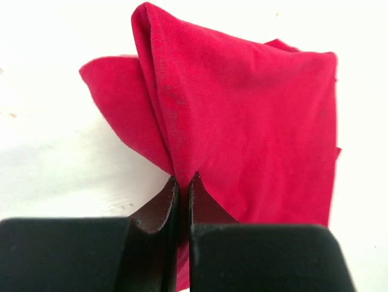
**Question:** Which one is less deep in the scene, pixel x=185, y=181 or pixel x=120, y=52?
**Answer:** Pixel x=185, y=181.

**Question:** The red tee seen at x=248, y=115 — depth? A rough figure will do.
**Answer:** 20 centimetres.

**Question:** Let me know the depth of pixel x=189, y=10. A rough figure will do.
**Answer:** 21 centimetres.

